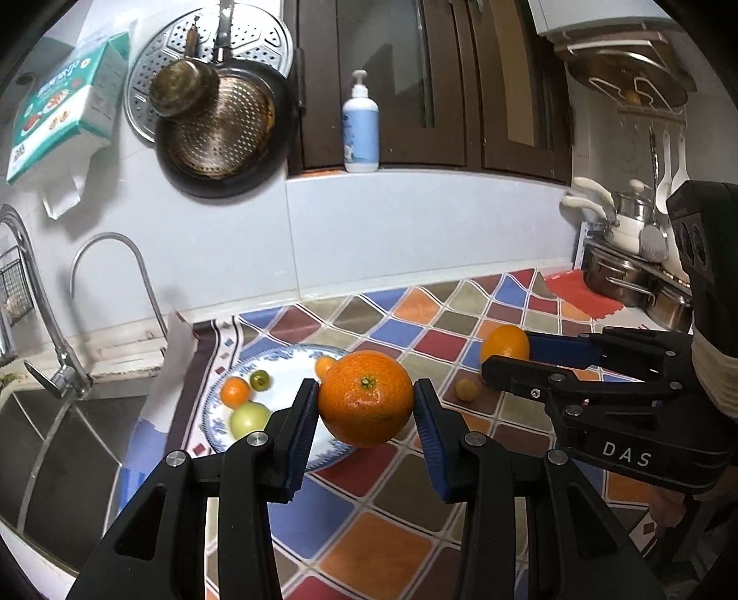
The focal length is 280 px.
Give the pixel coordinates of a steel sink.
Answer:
(51,439)

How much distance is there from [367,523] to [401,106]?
0.64m

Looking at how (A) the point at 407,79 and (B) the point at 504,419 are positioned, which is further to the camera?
(A) the point at 407,79

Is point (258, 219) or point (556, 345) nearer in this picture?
point (556, 345)

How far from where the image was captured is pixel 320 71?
36.7cm

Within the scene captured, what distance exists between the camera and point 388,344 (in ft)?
1.41

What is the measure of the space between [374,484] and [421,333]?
27.0cm

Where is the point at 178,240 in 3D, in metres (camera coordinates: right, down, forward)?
(-0.309, -0.121, 0.383)

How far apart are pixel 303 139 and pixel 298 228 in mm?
172

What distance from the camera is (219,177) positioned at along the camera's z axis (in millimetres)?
333

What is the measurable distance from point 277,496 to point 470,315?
1.604 ft

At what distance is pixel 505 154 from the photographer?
1.723 feet

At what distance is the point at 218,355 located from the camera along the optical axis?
1.373 ft

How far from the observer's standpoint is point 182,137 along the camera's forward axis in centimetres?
27.8

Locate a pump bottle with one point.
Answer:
(361, 129)

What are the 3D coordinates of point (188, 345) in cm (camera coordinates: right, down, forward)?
(-29.4, 5.1, 40.2)

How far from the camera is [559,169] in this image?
1.890 ft

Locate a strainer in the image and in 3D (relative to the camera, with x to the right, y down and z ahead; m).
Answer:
(217, 125), at (-0.204, -0.260, 0.286)

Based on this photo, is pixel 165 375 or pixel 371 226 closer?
pixel 165 375

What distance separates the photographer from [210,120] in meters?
0.28
